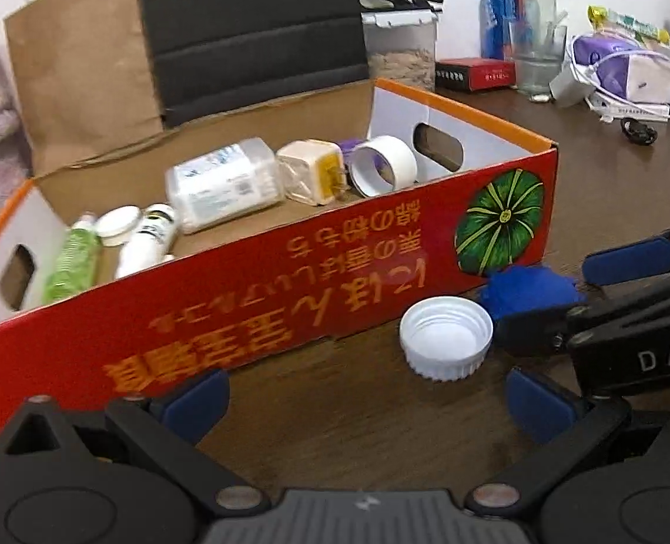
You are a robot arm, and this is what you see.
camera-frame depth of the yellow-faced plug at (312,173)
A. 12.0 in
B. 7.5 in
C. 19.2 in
A
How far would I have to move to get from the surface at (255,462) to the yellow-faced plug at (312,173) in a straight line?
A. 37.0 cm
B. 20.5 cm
B
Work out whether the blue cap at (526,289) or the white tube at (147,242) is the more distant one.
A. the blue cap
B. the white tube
B
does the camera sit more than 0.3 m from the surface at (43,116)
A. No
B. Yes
B
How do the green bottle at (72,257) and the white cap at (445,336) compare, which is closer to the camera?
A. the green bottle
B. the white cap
B
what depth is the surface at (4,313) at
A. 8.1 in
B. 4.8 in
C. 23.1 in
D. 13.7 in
A
